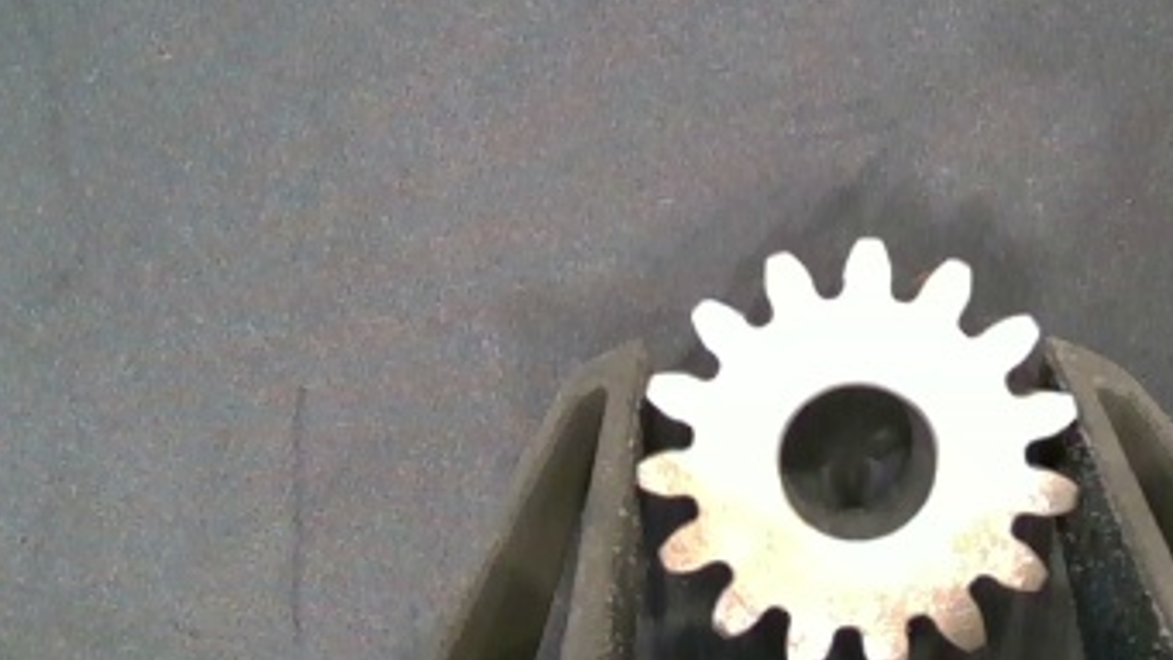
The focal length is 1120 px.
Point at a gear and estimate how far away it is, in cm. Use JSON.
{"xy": [854, 476], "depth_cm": 12.4}
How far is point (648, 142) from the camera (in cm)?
13.0
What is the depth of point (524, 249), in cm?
13.2
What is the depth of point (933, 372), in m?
0.108
